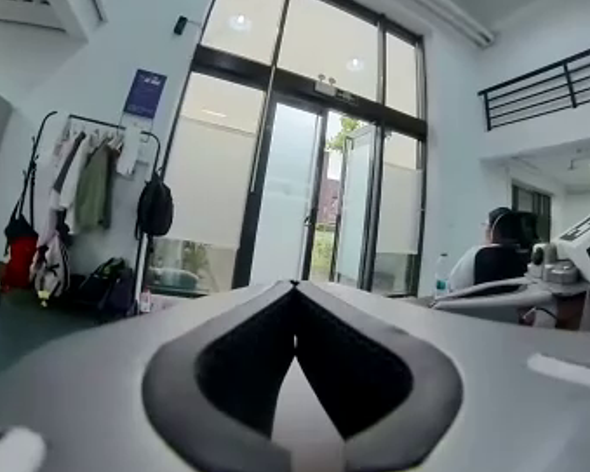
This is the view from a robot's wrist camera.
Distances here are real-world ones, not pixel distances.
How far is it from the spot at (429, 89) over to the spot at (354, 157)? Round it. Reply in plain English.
Best guess: 1.8 m.
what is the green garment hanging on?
the green garment is hanging on the black clothes rack by the wall.
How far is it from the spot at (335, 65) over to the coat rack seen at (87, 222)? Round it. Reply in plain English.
My estimate is 3.2 m.
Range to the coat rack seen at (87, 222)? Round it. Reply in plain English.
Maybe 1.6 m.
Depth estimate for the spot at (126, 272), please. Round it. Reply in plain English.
It's about 1.9 m away.
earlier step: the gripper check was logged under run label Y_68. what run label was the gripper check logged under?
Y_68
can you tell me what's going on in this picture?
a gripper's dark curved fingers are in front, with a bright room behind them that has tall windows, an open glass door, clothes hanging at the left and a person sitting at the right.
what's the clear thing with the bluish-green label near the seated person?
a plastic bottle
